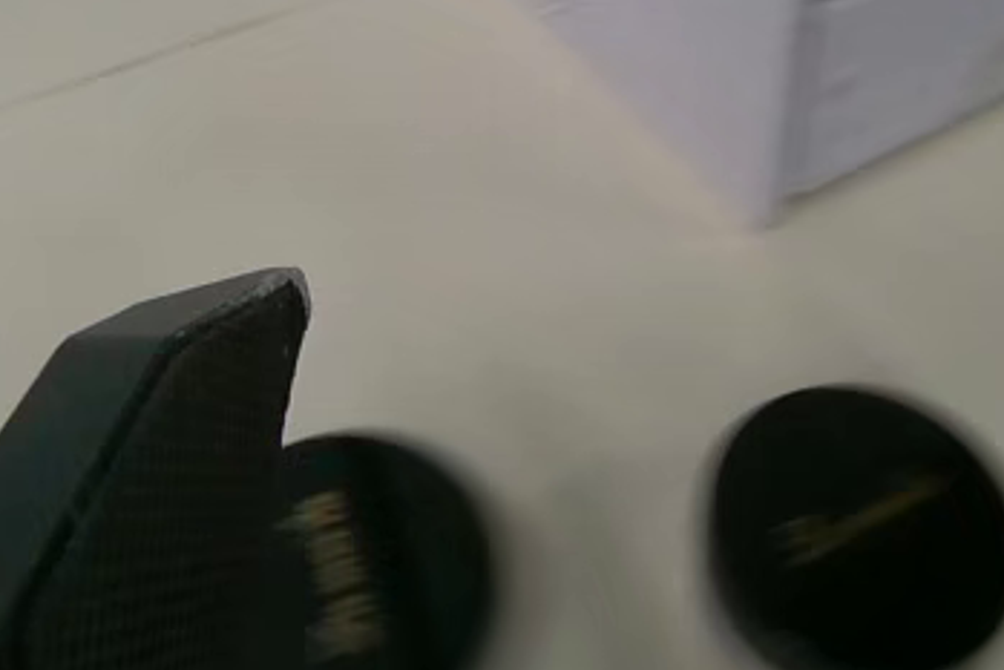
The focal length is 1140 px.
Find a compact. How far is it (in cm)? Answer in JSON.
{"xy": [864, 559], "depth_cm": 17.9}
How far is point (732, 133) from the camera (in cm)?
25.5
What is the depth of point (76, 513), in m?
0.061
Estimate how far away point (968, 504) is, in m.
0.183
